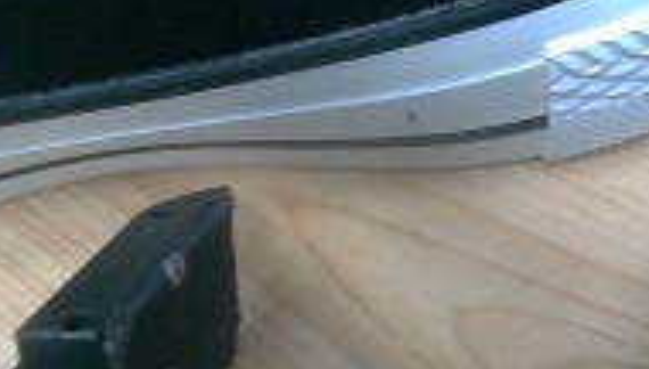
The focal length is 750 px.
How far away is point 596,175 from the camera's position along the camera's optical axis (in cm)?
11.3

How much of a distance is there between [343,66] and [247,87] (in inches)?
0.47

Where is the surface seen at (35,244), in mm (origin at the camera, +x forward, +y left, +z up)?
(118, 43, -9)

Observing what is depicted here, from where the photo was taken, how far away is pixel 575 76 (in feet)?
0.304

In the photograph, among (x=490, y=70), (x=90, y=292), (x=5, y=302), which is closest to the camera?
(x=90, y=292)

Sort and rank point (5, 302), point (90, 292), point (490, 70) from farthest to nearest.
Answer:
point (5, 302) > point (490, 70) > point (90, 292)

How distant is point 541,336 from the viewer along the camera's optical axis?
0.101m

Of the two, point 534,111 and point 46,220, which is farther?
point 46,220

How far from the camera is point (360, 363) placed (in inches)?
4.03

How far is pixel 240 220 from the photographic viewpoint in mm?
116

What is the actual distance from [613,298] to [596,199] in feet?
0.054

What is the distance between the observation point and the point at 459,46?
0.089 metres

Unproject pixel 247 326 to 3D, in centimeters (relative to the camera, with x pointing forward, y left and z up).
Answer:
(10.7, 1.1, -2.0)

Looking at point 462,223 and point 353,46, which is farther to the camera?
point 462,223

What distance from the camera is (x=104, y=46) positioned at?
0.088 metres

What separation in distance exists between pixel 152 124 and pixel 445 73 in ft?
0.124

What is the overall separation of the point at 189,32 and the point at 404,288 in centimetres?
4.6

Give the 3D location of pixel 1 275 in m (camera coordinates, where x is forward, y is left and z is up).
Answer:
(0.116, 0.047, -0.014)

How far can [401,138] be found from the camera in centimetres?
10.3

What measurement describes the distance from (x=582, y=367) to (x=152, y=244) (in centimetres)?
6.0

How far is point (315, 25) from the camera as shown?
0.089 metres
